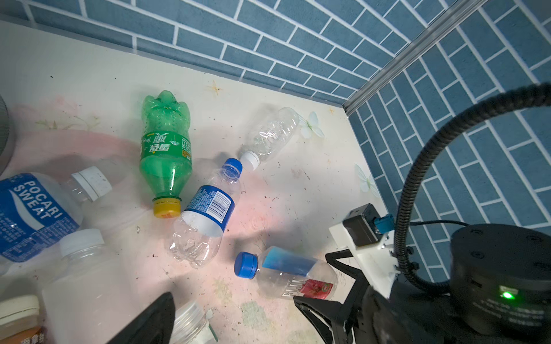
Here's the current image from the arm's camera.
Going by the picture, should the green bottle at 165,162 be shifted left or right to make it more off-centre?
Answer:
left
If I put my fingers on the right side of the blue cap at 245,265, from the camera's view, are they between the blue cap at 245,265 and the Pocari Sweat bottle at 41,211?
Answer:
no
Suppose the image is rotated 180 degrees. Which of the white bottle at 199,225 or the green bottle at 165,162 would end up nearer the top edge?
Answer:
the white bottle
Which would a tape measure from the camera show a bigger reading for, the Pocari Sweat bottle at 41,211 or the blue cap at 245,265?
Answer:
the blue cap
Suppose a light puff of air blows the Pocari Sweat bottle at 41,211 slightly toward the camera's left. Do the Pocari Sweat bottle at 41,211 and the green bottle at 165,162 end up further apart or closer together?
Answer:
further apart
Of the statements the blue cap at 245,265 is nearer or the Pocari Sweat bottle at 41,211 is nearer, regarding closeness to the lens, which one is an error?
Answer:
the blue cap is nearer
